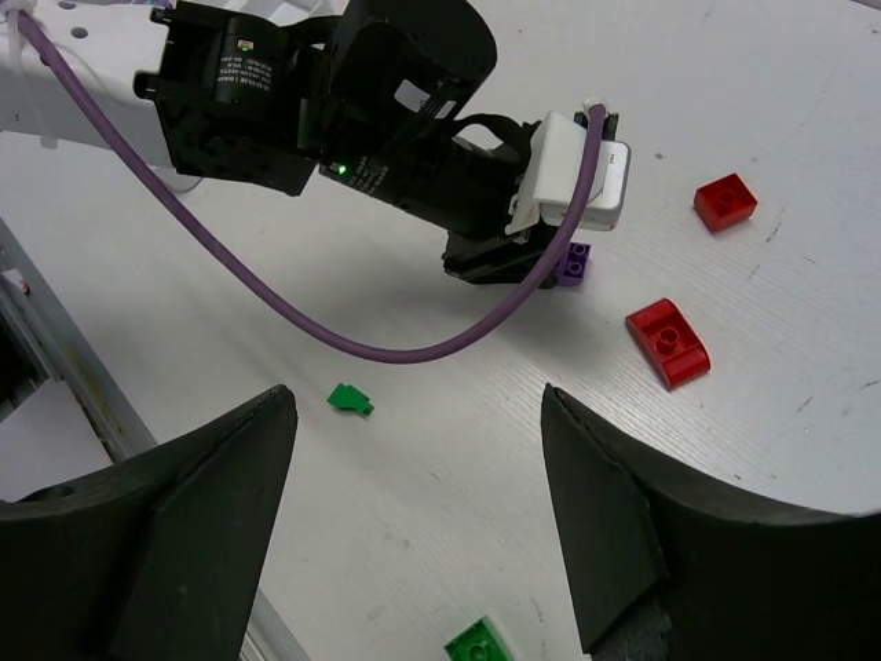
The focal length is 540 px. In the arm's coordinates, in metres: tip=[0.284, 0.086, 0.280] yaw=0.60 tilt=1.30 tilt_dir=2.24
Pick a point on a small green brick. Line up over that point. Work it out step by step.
Small green brick: pixel (485, 634)
Spot straight below the gripper: (516, 502)
Error right in the picture ≈ -0.022 m
Error up in the picture ≈ -0.083 m
Picture right, in the arm's axes = (cos(yaw), sin(yaw)) = (cos(0.60), sin(0.60)) = (0.825, 0.565)
Picture up, in the arm's axes = (-sin(yaw), cos(yaw)) = (-0.565, 0.825)
Move = error right × picture right + error up × picture up = -0.022 × (0.825, 0.565) + (-0.083) × (-0.565, 0.825) = (0.029, -0.081) m
Target = tip + move = (0.284, 0.086) + (0.029, -0.081) = (0.313, 0.005) m
Length of the move = √(0.029² + (-0.081)²) = 0.086 m
Lined up already (within 0.02 m)? 0.086 ≥ 0.02, so no
